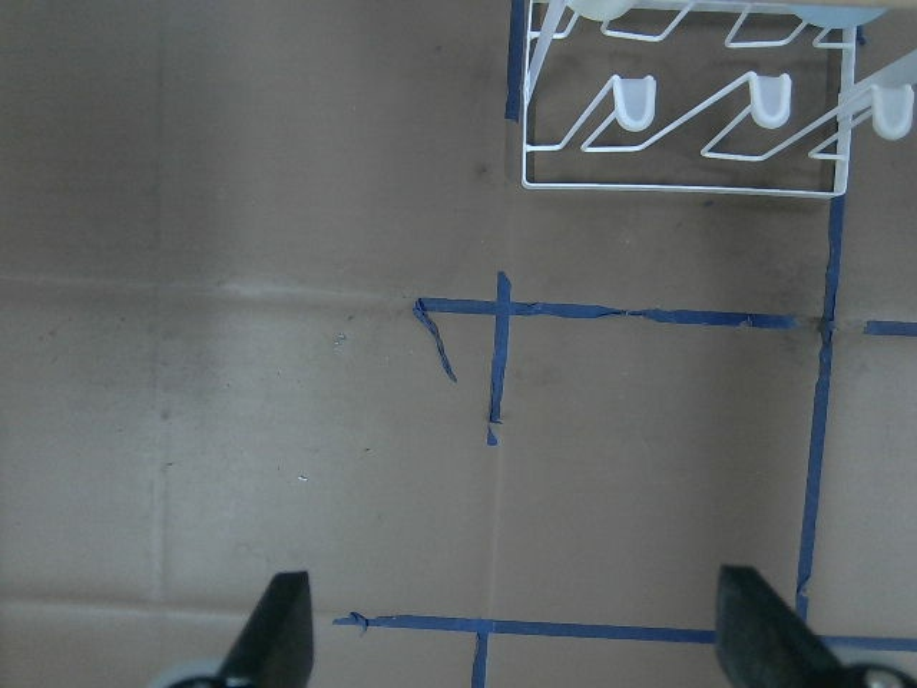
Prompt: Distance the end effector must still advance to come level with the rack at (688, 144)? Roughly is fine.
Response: 34 centimeters.

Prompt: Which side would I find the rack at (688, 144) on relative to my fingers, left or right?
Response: Right.

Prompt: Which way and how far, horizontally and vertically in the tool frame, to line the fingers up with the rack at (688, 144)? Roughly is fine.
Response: Right: 15 centimeters, up: 16 centimeters.

